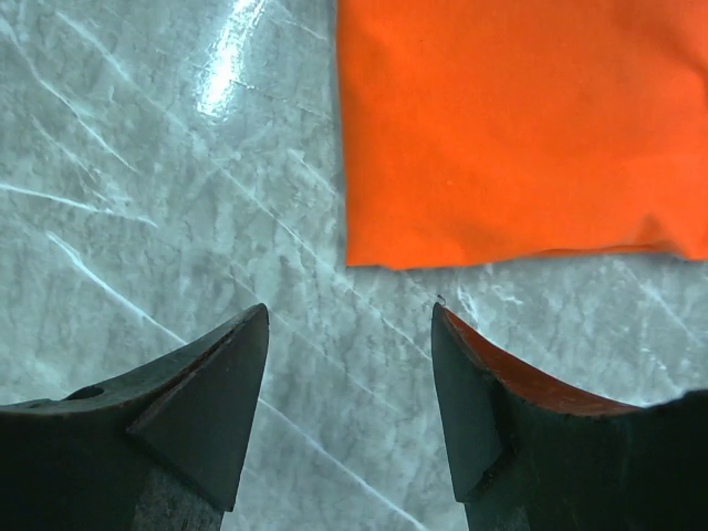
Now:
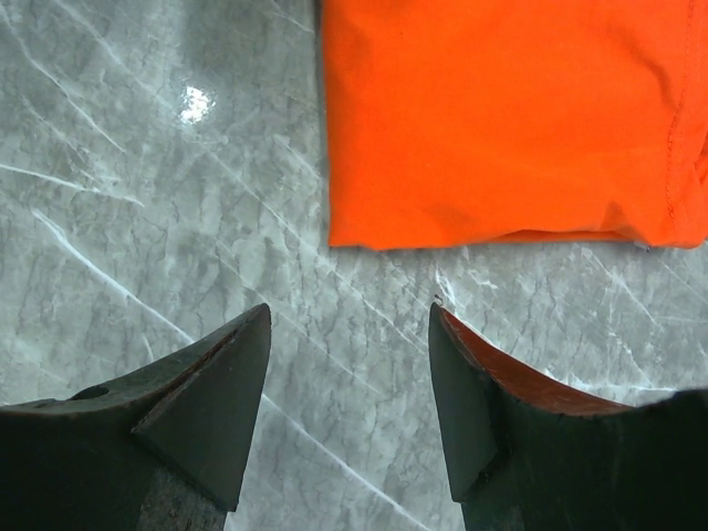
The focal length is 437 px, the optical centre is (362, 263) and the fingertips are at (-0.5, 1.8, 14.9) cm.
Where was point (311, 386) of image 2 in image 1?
[329, 405]
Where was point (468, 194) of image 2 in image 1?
[491, 210]
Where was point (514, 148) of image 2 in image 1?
[542, 161]
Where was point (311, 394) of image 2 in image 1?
[329, 413]
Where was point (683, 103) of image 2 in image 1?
out of view
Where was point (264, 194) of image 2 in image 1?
[279, 211]
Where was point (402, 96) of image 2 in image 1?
[421, 108]
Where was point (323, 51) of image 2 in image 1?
[338, 60]
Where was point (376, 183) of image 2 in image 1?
[394, 199]
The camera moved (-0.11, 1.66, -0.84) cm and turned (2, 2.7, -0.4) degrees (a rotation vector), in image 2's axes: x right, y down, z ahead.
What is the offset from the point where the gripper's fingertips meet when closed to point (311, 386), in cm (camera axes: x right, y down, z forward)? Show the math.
Same point in image 1: (329, 405)
Lens distortion: small
Corrected for the turn = (329, 405) rotated by (-2, -2.7, 0.4) degrees = (307, 422)
Shift in y = 422 − 386 = 36 px
Pixels from centre = 422 − 263 = 159 px
Depth = (focal length × move down − pixels from centre × move ahead) ÷ shift = (437 × 1.66 − 159 × (-0.84)) ÷ 36 = (725.42 − (-133.56)) ÷ 36 = 858.98 ÷ 36 = 23.9 cm
Right of the camera = (x − centre x) × depth ÷ focal length = (311 − 362) × 23.9 ÷ 437 = -2.8 cm
Down from the camera = (y − centre y) × depth ÷ focal length = (386 − 263) × 23.9 ÷ 437 = 6.7 cm
From the fingertips = (right, down, depth) − fingertips = (-2.8, 6.7, 23.9) − (-0.5, 1.8, 14.9) = (-2.3, 4.9, 9.0) cm
If I closed now, would that point be between the fingertips? no
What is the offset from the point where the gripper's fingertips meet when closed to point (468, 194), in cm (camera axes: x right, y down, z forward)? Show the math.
Same point in image 1: (491, 210)
Lens distortion: small
Corrected for the turn = (491, 210) rotated by (-2, -2.7, 0.4) degrees = (469, 227)
Shift in y = 227 − 194 = 33 px
Pixels from centre = 227 − 263 = -36 px
Depth = (focal length × move down − pixels from centre × move ahead) ÷ shift = (437 × 1.66 − (-36) × (-0.84)) ÷ 33 = (725.42 − 30.24) ÷ 33 = 695.18 ÷ 33 = 21.1 cm
Right of the camera = (x − centre x) × depth ÷ focal length = (468 − 362) × 21.1 ÷ 437 = 5.1 cm
Down from the camera = (y − centre y) × depth ÷ focal length = (194 − 263) × 21.1 ÷ 437 = -3.3 cm
From the fingertips = (right, down, depth) − fingertips = (5.1, -3.3, 21.1) − (-0.5, 1.8, 14.9) = (5.6, -5.1, 6.2) cm
If I closed now, would that point be between the fingertips? no
